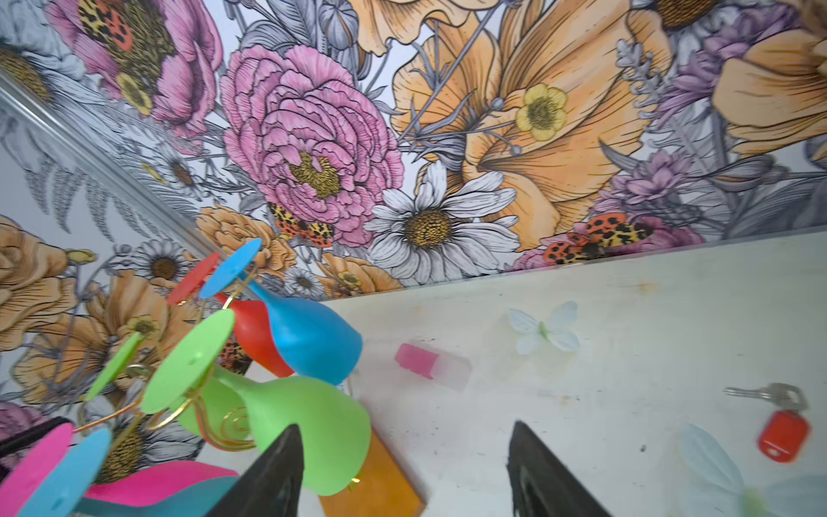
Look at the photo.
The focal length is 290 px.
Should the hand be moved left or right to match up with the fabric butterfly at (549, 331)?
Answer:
The answer is right.
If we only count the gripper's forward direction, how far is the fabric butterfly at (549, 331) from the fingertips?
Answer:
Approximately 29.2 cm.
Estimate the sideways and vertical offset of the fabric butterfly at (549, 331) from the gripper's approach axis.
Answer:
Go 21.4 cm to the right and 18.4 cm down.
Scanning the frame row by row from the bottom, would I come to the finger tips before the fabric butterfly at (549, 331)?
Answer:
Yes.
